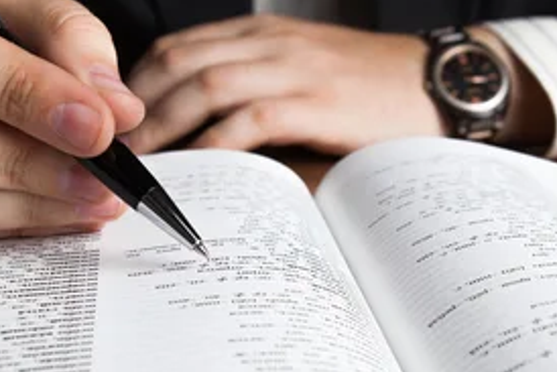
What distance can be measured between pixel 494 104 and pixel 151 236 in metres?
0.37

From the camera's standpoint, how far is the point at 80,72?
50cm

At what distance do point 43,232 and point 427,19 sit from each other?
609 millimetres

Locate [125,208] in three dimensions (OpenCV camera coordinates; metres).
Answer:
(-0.08, 0.01, 0.52)

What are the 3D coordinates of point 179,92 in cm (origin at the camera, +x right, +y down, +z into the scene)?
(-7, -6, 72)

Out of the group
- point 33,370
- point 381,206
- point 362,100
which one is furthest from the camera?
point 362,100

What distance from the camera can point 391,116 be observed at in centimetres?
78

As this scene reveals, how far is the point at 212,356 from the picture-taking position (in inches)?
14.4

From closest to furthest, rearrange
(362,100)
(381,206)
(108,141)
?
(108,141)
(381,206)
(362,100)

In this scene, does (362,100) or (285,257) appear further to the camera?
(362,100)

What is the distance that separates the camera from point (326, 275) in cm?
46

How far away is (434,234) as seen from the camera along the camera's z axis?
50 cm

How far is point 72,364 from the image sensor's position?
368 millimetres

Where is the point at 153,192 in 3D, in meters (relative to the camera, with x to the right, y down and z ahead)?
(-0.06, 0.00, 0.47)

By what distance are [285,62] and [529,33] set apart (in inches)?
8.3

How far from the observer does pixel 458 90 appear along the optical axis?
805 millimetres

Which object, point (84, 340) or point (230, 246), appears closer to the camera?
point (84, 340)

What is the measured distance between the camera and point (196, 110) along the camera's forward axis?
0.72 metres

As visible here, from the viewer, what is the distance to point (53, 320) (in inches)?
16.2

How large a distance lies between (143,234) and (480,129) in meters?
0.37

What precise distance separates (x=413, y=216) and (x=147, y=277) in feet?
0.50
